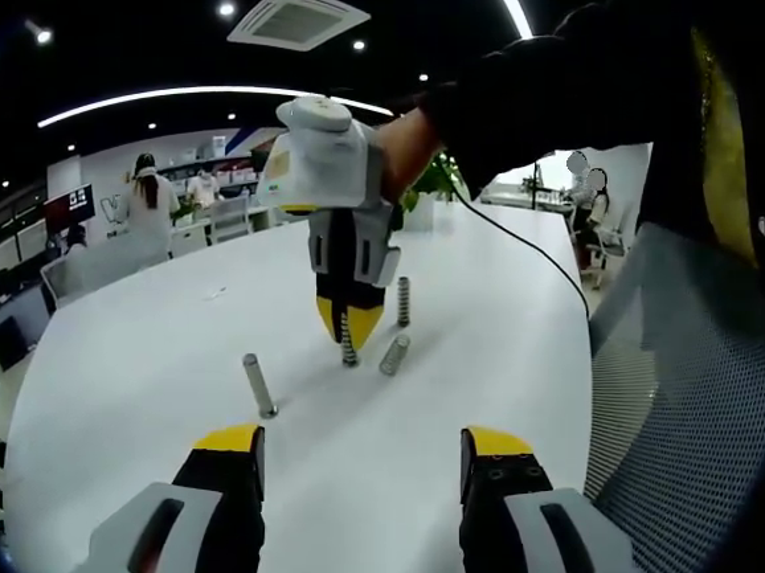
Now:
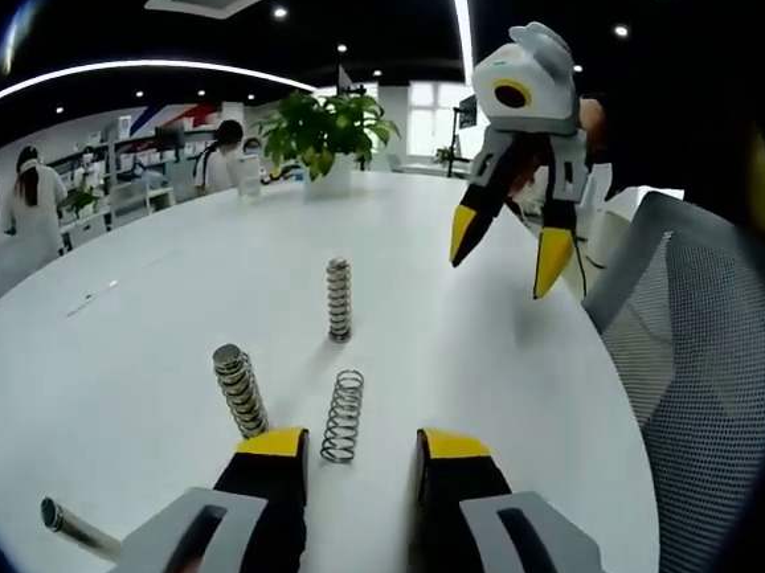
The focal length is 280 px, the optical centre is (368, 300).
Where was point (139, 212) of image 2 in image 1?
[238, 227]
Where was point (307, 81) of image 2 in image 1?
[391, 107]
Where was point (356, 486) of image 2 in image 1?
[393, 385]
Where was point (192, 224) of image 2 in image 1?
[300, 245]
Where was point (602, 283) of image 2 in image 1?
[604, 304]
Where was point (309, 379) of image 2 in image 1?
[381, 341]
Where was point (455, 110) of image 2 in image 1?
hidden
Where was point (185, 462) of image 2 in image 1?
[307, 371]
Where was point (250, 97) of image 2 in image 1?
hidden
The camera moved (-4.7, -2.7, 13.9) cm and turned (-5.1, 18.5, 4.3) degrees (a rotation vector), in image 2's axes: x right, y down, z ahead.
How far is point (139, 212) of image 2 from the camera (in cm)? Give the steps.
Same point in image 1: (238, 227)
Lens distortion: too large to triangulate
Depth by eye ≈ 201.7 cm
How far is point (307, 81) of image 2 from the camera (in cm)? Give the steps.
Same point in image 1: (391, 107)
Lens distortion: too large to triangulate
Depth by eye ≈ 449.4 cm
